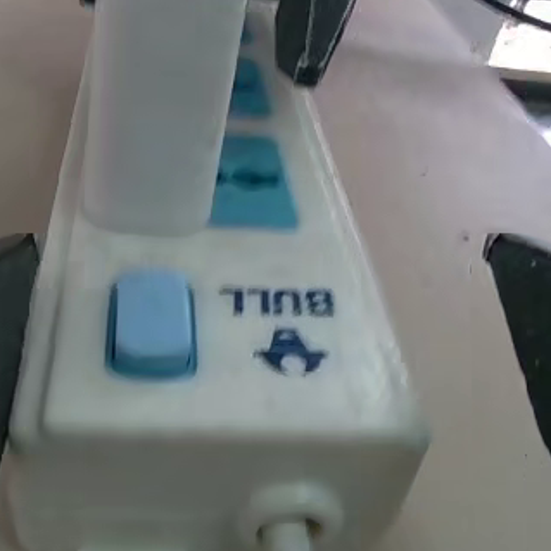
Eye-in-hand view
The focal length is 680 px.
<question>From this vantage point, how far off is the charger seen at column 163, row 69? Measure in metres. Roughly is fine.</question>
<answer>0.10 metres</answer>
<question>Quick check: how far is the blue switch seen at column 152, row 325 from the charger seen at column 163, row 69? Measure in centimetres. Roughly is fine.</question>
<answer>4 centimetres</answer>
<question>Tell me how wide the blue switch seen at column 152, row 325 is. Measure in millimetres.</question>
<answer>12 millimetres</answer>
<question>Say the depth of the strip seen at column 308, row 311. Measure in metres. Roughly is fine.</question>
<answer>0.11 metres</answer>
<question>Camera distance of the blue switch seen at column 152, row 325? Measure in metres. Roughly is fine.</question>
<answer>0.09 metres</answer>
